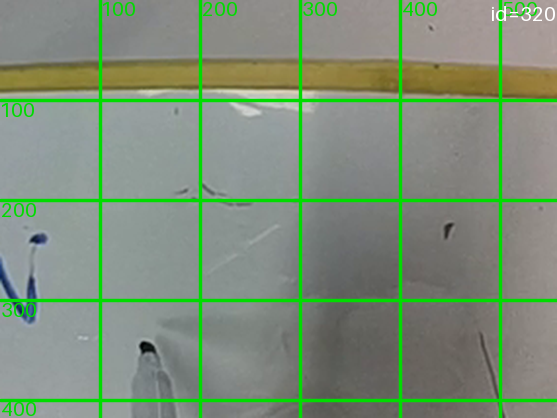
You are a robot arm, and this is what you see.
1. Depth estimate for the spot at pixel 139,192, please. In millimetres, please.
141
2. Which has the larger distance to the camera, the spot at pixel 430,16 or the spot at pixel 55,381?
spot at pixel 430,16
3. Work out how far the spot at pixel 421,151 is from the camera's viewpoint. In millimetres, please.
132
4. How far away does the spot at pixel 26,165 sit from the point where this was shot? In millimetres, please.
142
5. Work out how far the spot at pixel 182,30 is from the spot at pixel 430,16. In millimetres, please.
176
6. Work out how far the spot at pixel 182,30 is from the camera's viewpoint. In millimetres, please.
460
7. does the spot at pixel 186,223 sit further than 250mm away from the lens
no
